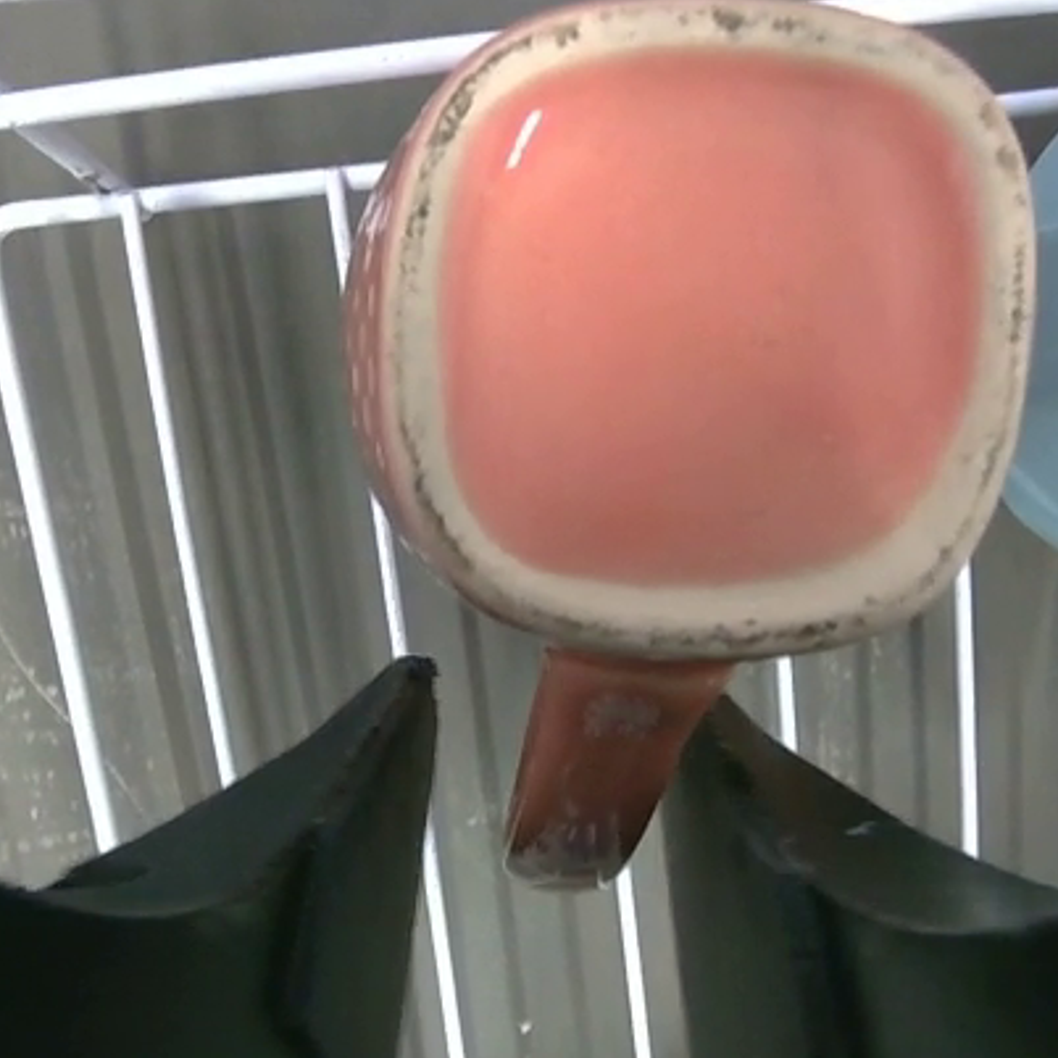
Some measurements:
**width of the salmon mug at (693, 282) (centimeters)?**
From the image, the width of the salmon mug at (693, 282) is estimated at 4.5 centimeters.

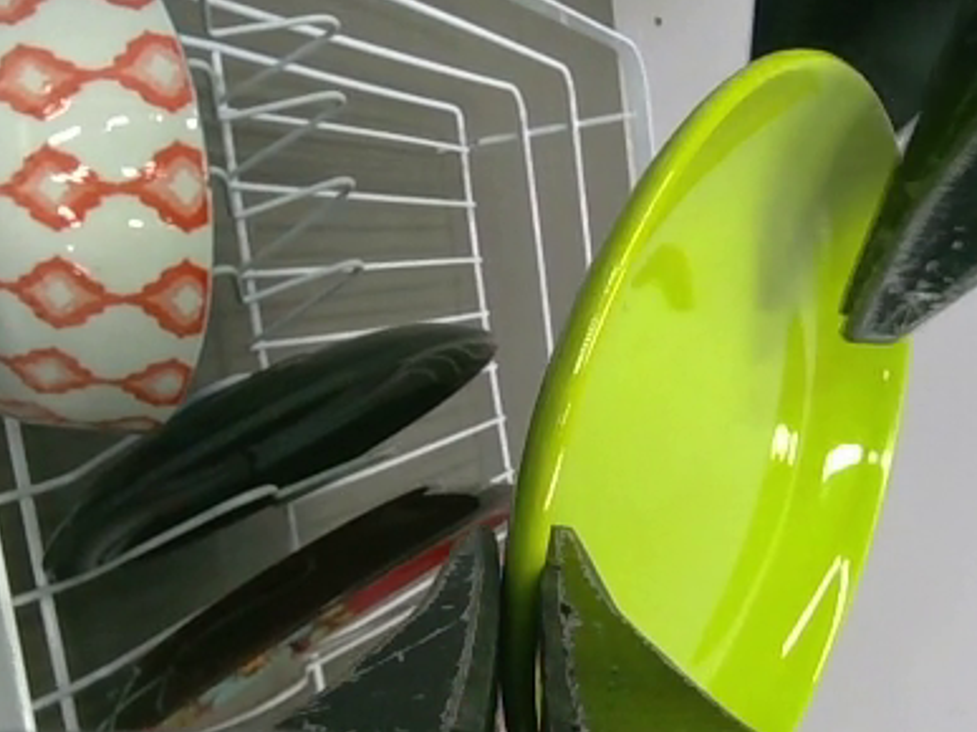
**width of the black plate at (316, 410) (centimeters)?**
From the image, the width of the black plate at (316, 410) is estimated at 3.0 centimeters.

